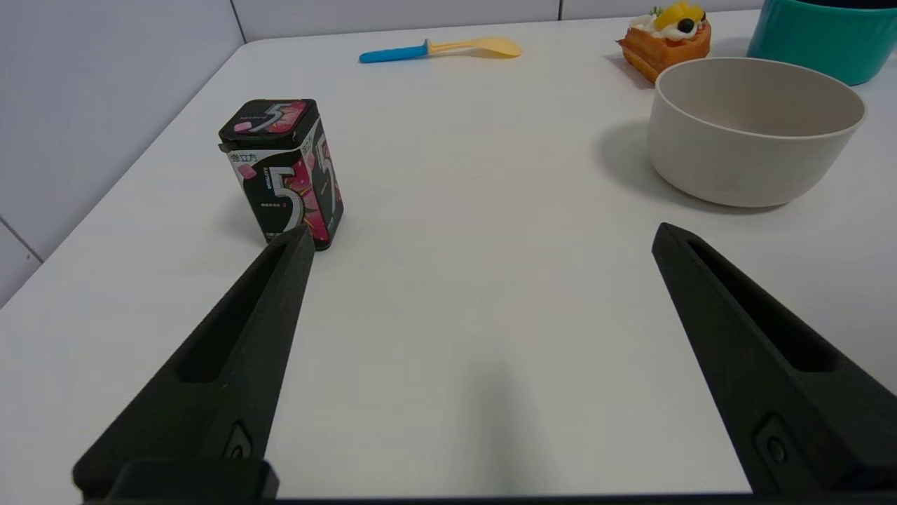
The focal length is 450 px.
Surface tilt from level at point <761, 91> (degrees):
80 degrees
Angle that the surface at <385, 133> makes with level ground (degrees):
0 degrees
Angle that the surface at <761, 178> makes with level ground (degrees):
80 degrees
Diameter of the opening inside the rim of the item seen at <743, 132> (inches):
4.3 in
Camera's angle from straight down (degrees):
48 degrees
